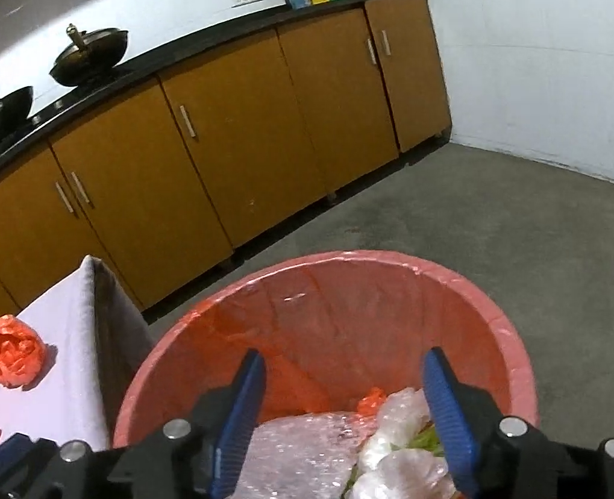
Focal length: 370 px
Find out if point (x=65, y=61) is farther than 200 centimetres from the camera nope
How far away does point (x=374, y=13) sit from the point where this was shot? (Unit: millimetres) 1191 millimetres
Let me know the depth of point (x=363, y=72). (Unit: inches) 50.1 inches
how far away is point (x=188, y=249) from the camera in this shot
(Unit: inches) 46.9 inches
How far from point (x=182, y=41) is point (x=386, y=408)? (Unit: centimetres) 166.0 centimetres
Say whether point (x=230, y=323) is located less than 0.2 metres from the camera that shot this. nope
